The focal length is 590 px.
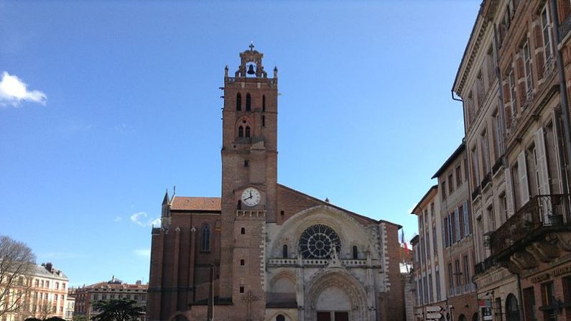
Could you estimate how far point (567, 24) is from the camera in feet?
42.4

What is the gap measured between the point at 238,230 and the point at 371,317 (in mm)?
13906

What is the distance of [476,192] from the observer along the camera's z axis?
23578mm

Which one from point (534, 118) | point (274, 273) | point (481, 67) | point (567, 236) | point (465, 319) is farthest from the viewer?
point (274, 273)

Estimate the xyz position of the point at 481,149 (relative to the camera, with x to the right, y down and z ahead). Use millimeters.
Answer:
(7700, -451, 23016)

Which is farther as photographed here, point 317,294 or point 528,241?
point 317,294

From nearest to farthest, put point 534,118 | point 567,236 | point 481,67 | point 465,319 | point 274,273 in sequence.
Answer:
point 567,236
point 534,118
point 481,67
point 465,319
point 274,273

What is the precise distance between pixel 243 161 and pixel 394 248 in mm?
16230

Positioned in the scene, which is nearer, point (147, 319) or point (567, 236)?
point (567, 236)

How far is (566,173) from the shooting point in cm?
1316

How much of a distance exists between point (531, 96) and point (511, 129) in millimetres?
2234

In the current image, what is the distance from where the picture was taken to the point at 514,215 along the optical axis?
14.7 metres

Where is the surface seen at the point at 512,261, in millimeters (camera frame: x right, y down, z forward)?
(6226, 2759, 16078)

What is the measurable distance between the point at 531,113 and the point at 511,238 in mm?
3290

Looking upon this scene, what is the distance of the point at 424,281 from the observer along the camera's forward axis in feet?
121

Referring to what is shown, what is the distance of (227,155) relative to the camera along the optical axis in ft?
184

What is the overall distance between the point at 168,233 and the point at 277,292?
17.5 m

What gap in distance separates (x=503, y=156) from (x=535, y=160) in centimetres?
308

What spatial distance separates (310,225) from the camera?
5406 cm

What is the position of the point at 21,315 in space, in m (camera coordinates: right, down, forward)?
(-31.37, 18.41, 69.56)

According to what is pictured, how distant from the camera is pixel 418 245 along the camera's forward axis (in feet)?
129

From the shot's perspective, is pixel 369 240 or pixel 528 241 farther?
pixel 369 240

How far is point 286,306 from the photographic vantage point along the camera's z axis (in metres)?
50.2
